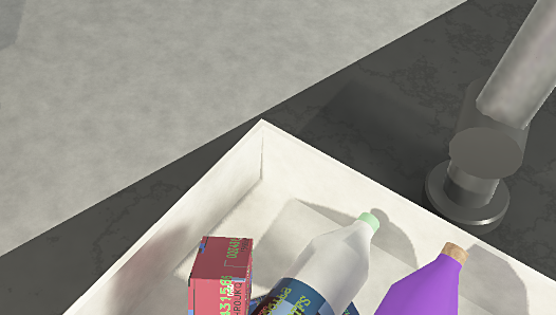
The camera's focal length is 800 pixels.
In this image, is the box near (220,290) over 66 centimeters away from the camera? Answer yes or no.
Yes.
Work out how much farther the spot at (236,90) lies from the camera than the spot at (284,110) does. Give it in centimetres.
Approx. 136 centimeters.
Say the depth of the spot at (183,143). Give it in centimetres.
Approx. 251 centimeters.
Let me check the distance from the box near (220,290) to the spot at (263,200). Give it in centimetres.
Approx. 31 centimeters.
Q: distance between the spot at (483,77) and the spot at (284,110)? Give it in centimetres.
Approx. 35 centimeters.
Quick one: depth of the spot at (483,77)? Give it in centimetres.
Approx. 109 centimeters.
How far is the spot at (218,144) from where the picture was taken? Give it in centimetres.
Approx. 126 centimeters.
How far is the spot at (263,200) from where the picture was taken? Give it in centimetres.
Approx. 119 centimeters.
